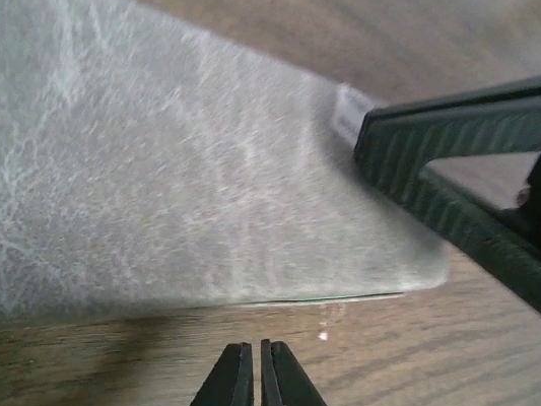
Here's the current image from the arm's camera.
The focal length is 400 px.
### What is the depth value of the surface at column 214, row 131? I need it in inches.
3.6 in

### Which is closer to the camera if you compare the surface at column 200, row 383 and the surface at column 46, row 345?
The surface at column 46, row 345

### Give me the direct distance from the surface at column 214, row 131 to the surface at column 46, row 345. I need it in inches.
2.5 in

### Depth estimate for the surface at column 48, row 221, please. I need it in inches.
2.5 in

